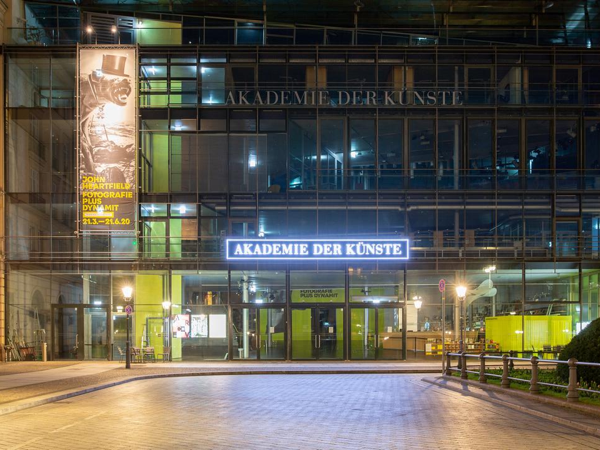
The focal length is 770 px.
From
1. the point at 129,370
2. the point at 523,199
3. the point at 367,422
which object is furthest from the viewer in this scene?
the point at 523,199

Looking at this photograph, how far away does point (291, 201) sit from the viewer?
1466 inches

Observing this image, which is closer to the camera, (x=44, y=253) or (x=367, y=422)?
(x=367, y=422)

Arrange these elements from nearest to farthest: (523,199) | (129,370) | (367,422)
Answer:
1. (367,422)
2. (129,370)
3. (523,199)

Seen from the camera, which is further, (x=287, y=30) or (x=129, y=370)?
(x=287, y=30)

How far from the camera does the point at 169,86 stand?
37.9m

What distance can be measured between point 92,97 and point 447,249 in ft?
60.5

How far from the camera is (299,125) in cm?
3762

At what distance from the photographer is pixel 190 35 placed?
133ft

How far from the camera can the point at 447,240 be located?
3702cm

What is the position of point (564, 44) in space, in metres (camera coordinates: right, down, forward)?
(13.38, -9.17, 38.79)

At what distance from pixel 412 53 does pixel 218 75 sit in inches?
378

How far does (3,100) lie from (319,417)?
96.0ft

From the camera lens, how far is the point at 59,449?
1161 centimetres

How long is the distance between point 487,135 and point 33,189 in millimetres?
22309

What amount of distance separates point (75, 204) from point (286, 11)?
14.8m

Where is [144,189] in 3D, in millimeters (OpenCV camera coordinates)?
(-7491, -1728, 37548)

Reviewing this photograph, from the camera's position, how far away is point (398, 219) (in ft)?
122

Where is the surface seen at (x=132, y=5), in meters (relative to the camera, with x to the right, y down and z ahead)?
(-8.81, -11.55, 41.07)

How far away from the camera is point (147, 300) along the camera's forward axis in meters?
38.0

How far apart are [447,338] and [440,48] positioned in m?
14.2

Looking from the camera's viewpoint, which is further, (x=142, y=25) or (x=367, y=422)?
(x=142, y=25)

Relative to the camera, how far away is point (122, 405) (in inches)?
705
